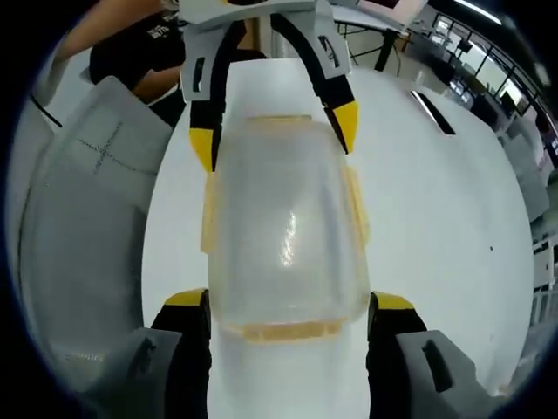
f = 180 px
Straight-line distance, the surface at 367,268 to the surface at 315,180: 11 centimeters.
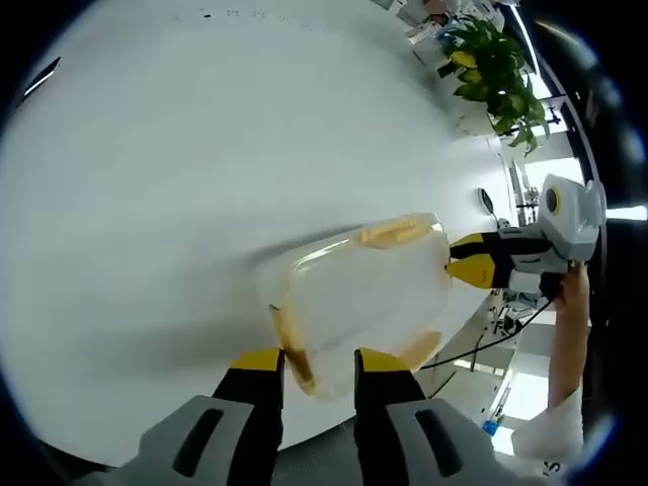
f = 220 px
Straight-line distance, the surface at 182,387 to the surface at 262,104: 26 centimeters.
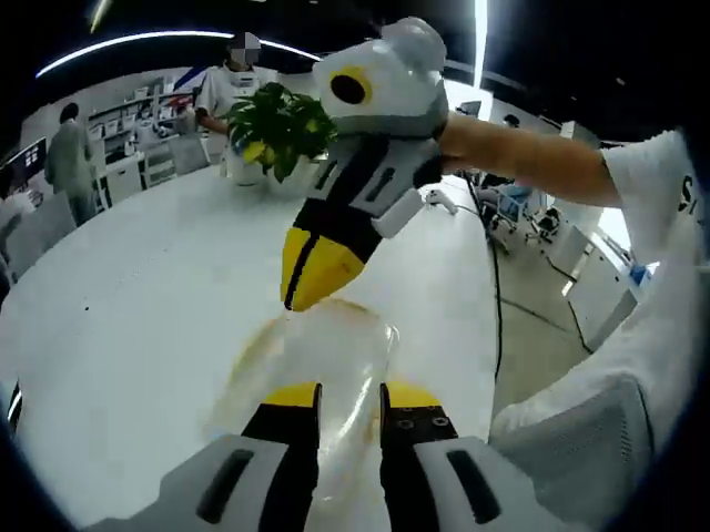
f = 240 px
Straight-line distance, the surface at 478,157 to the surface at 230,252: 39 centimeters.
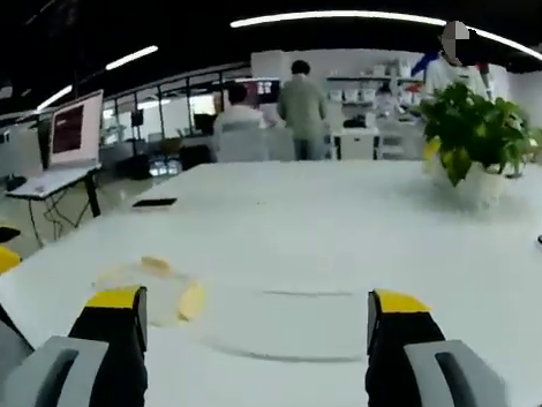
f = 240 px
Straight-line distance, the surface at 245,93 to the surface at 204,68: 297 centimeters.
